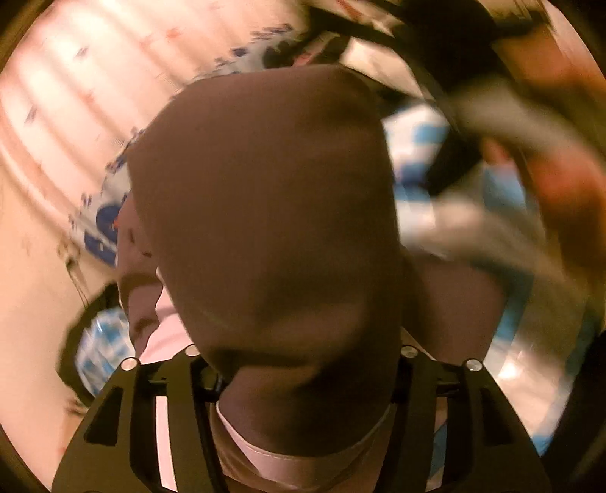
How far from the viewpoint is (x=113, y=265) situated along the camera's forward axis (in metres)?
0.875

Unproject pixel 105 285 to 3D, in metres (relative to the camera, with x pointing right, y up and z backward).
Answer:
(-0.901, -0.172, -0.774)

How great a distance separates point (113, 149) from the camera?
2.537ft

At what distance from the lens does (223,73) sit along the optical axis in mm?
947

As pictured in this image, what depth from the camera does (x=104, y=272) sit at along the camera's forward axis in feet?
3.104

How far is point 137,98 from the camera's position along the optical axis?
74.1cm

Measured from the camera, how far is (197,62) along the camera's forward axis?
2.705 ft

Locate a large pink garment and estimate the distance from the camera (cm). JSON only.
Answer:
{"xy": [265, 228], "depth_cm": 5.5}

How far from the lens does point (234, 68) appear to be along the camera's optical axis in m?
0.971

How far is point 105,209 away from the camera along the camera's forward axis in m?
0.843
